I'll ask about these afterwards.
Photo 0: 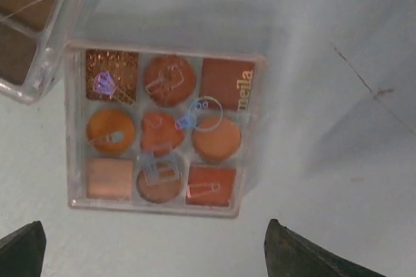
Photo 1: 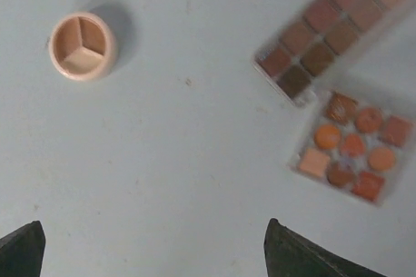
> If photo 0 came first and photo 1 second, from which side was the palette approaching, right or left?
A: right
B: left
B
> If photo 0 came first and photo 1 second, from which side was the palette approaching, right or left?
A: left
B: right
A
